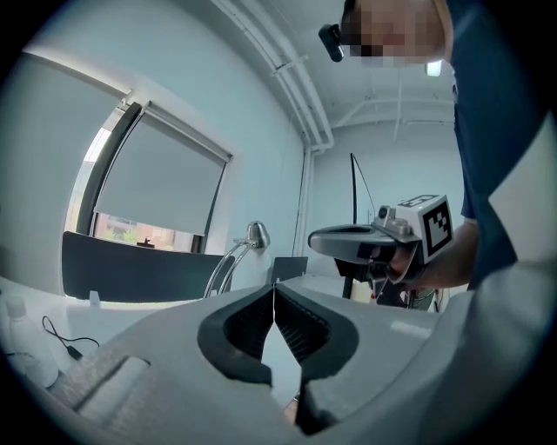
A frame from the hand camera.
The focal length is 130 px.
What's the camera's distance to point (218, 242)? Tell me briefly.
From the viewpoint of this photo, point (218, 242) is 32.3 in away.
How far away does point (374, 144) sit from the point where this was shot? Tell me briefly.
Point (374, 144) has a depth from the camera of 65.2 in.
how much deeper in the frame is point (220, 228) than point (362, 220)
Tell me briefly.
The camera's distance to point (220, 228) is greater than its distance to point (362, 220) by 4.5 in.
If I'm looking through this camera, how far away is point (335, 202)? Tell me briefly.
Point (335, 202) is at a depth of 69.2 in.
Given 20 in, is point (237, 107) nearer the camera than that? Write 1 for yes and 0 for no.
0
